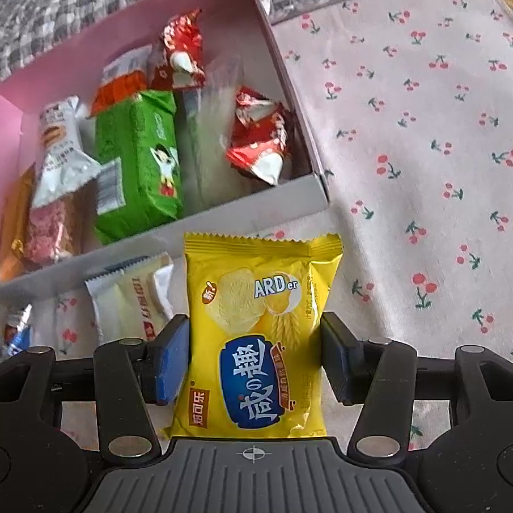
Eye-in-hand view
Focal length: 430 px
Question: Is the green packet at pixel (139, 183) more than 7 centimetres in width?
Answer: No.

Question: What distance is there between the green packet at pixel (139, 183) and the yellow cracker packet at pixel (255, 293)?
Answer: Approx. 12.5 centimetres.

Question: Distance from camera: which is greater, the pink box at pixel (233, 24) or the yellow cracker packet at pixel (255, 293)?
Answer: The pink box.

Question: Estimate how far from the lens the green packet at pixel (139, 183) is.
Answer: Approx. 23.3 centimetres.

